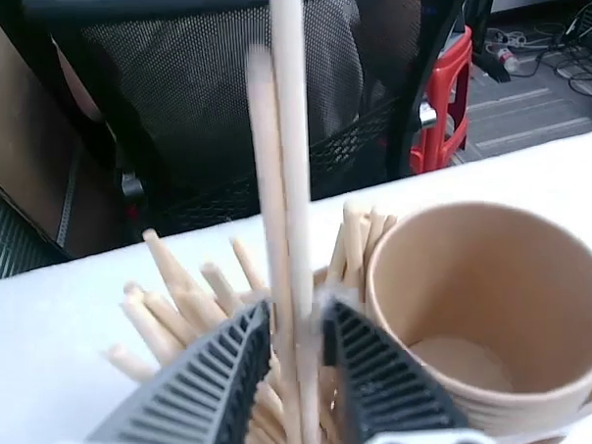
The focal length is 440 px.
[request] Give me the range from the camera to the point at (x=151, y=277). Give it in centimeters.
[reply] Approx. 38.8 centimeters.
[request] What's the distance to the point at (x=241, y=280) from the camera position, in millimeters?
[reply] Approx. 376 millimeters.
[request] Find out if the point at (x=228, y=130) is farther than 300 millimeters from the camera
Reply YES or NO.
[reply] YES.
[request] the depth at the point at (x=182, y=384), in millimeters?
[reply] Approx. 92 millimeters.
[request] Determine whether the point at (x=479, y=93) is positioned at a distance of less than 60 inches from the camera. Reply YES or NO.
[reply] NO.
